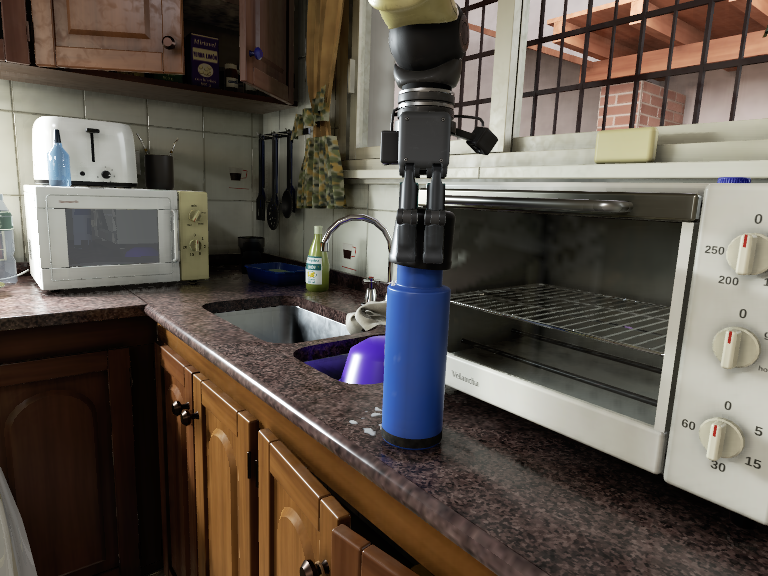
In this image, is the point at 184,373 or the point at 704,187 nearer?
the point at 704,187

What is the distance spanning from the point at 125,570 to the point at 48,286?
31.56 inches

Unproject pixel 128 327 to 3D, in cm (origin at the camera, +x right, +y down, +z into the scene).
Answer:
(-66.3, 10.2, 134.6)

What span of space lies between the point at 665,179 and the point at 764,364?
1.773 ft

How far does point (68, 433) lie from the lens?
4.195 feet

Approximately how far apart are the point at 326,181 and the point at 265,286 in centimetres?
38.4

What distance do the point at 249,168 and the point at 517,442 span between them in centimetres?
174.1

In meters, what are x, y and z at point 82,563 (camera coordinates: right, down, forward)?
(-0.784, 0.716, 1.349)

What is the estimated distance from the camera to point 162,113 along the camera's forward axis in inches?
73.13

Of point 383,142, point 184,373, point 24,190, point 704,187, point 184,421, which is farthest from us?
point 24,190

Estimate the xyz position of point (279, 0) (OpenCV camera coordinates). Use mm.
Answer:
(-331, -910, 1643)

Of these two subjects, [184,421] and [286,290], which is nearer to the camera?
[184,421]

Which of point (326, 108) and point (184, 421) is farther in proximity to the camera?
point (326, 108)

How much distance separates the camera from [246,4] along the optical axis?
56.21 inches

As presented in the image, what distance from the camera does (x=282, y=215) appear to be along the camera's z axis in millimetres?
2031

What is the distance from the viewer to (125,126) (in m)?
1.542

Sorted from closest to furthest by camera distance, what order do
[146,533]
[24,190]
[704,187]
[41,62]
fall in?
1. [704,187]
2. [41,62]
3. [146,533]
4. [24,190]

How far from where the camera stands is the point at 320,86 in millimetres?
1591

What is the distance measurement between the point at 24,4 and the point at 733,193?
1632 mm

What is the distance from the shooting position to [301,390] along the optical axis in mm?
796

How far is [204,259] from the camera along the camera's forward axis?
1638 millimetres

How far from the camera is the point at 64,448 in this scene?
4.195 feet

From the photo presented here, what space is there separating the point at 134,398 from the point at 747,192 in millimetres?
1407
